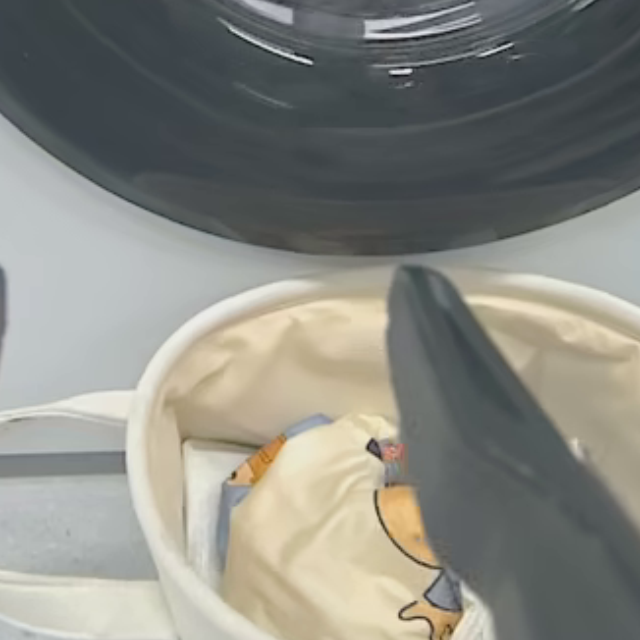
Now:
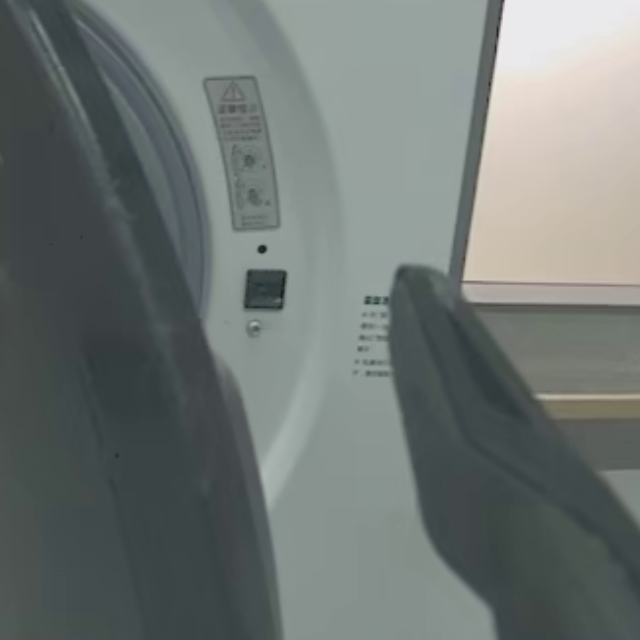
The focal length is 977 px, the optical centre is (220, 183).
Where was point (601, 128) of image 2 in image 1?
out of view
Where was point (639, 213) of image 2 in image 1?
out of view
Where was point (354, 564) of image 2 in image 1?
out of view
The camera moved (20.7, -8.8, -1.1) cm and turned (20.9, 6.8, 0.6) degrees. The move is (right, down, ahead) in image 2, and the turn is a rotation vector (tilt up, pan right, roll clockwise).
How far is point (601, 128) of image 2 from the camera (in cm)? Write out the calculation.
In image 1: out of view, so can't triangulate
Depth by eye ≈ 154.7 cm
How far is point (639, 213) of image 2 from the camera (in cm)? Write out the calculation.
In image 1: out of view, so can't triangulate
Depth by eye ≈ 159.5 cm
